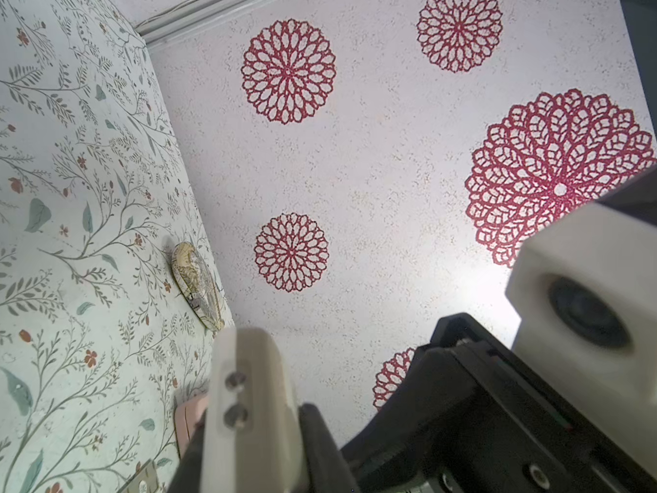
- distant one of the spot at [613, 303], the spot at [149, 382]: The spot at [149, 382]
- depth of the spot at [612, 271]: 86 mm
- estimated depth of the spot at [169, 334]: 383 mm
- the spot at [169, 334]–the spot at [95, 291] distance: 137 mm
- the spot at [382, 458] distance to camera: 129 mm
